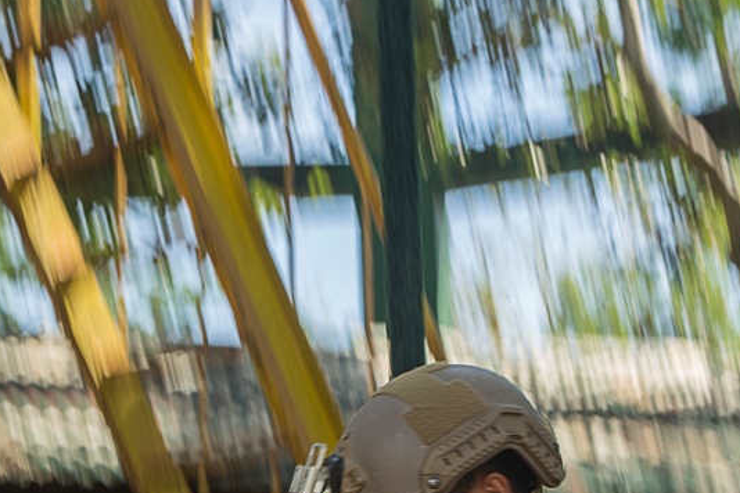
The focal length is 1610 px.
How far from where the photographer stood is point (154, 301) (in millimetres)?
7669

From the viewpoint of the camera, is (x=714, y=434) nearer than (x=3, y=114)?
No

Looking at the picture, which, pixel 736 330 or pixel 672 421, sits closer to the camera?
pixel 672 421

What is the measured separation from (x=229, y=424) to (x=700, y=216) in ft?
13.4

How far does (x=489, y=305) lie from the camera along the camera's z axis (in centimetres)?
1002

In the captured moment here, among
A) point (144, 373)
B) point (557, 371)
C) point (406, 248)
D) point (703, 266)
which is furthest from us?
point (703, 266)

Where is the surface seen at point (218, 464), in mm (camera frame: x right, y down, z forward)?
(-531, 764, 5615)

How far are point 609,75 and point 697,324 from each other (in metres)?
1.71

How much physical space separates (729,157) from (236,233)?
6.15 m

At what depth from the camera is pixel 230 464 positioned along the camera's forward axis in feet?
18.4

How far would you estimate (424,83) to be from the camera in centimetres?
1054

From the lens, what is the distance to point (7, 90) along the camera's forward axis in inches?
184

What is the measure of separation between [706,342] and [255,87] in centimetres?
352

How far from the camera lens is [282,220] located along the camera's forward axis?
36.8 ft

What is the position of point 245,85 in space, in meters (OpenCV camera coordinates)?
(-0.83, -1.08, 10.80)

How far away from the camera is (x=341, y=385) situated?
7.14 meters

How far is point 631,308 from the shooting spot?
9721mm

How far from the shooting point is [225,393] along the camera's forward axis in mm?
6703

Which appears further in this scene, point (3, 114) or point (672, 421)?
point (672, 421)

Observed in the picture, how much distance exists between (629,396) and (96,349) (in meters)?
4.01

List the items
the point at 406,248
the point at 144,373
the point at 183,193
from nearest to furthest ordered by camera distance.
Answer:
1. the point at 406,248
2. the point at 183,193
3. the point at 144,373

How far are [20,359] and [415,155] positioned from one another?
13.6 ft

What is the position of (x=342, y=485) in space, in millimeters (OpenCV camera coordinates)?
(-44, 390, 2612)
